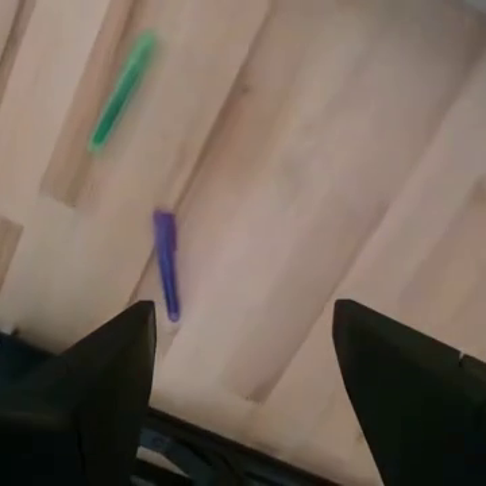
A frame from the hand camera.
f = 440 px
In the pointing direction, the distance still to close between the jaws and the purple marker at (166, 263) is 20.1 cm.
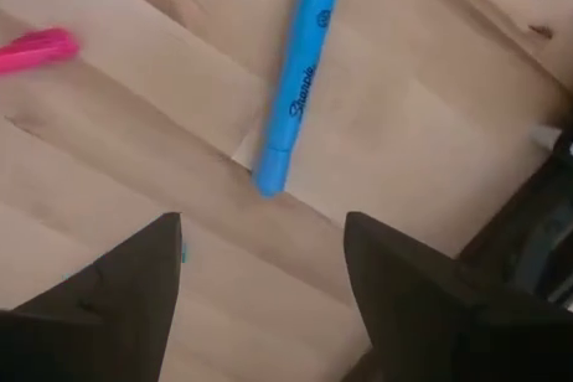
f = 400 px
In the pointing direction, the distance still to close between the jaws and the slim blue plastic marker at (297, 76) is 10.7 cm.
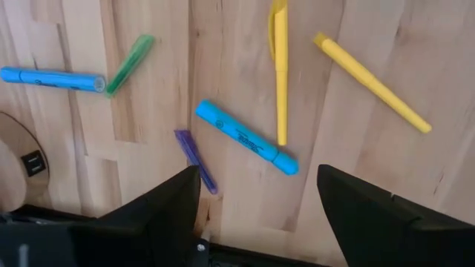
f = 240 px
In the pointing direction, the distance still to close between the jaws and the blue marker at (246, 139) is 12.9 cm.
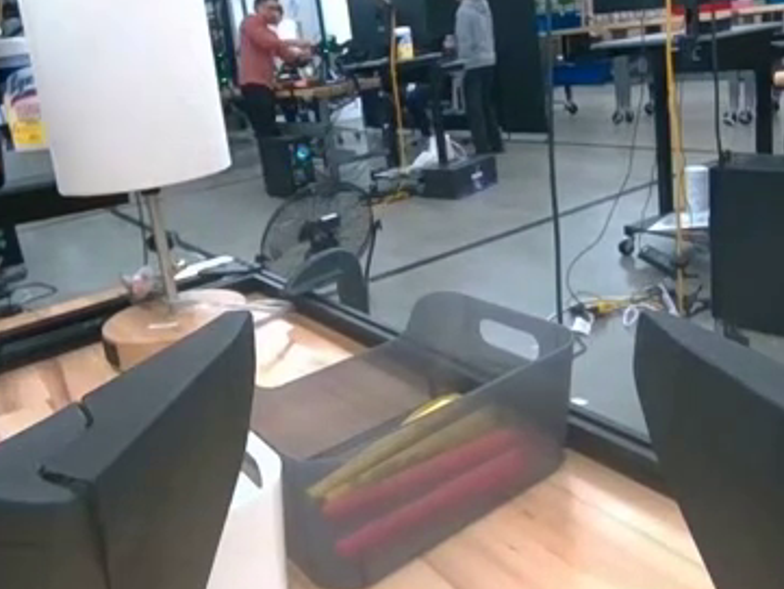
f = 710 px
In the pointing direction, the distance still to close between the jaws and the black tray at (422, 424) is 20.3 cm.
